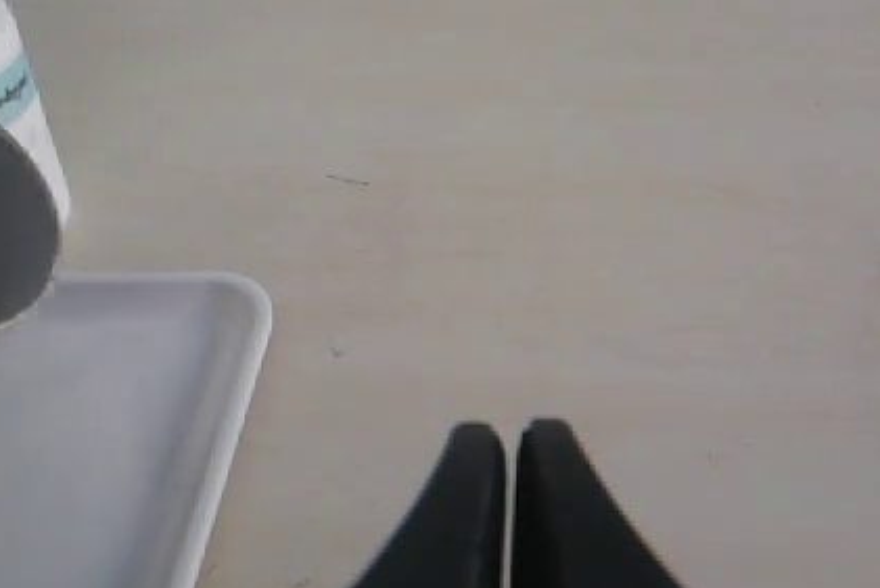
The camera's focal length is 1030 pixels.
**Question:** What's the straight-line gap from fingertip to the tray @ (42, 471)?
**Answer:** 27.3 centimeters

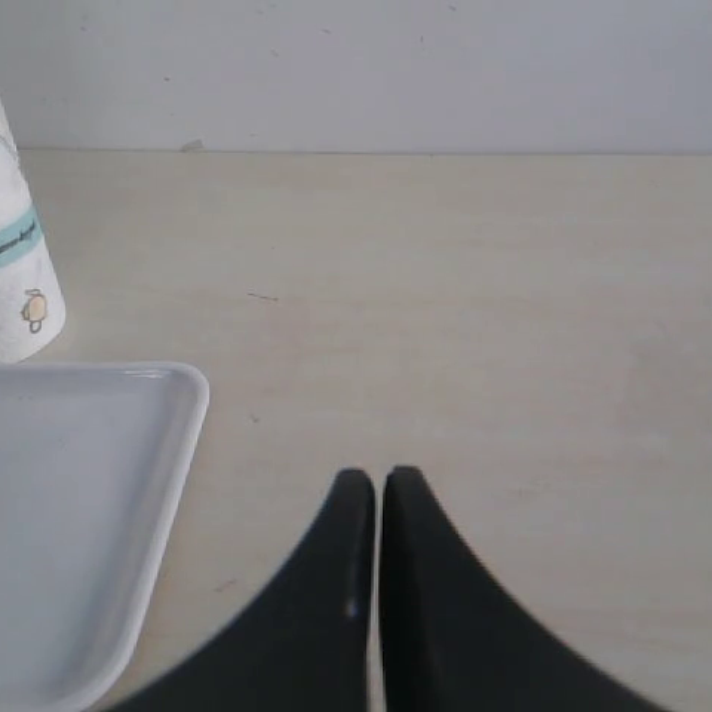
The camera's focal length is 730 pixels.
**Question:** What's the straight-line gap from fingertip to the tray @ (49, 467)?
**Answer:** 28.9 centimeters

